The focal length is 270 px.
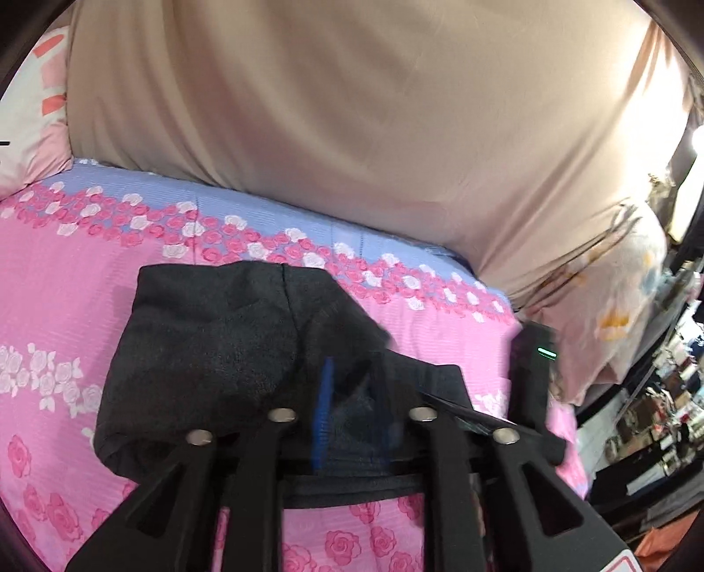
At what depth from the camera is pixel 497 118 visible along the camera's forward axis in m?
0.316

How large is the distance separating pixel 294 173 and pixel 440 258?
0.387 meters

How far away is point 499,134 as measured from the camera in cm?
33.9

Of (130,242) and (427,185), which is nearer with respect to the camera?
(130,242)

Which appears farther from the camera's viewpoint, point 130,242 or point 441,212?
point 441,212

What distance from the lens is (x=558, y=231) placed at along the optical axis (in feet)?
1.698

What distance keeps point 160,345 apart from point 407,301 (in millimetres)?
371

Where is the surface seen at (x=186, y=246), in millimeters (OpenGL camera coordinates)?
(-223, 65, -309)

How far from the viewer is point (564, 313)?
582 millimetres

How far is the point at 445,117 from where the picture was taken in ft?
1.062

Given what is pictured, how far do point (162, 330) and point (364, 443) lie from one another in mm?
215

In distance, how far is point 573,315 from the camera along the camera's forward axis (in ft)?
1.825

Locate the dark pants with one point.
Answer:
(207, 352)

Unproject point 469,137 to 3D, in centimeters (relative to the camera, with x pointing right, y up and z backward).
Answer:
(18.3, 24.9, -35.0)

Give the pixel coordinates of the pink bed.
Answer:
(66, 308)

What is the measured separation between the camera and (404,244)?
22.95 inches

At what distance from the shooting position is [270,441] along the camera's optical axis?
2.50 inches

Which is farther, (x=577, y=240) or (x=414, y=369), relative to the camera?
(x=577, y=240)

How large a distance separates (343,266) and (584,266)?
2.127 feet
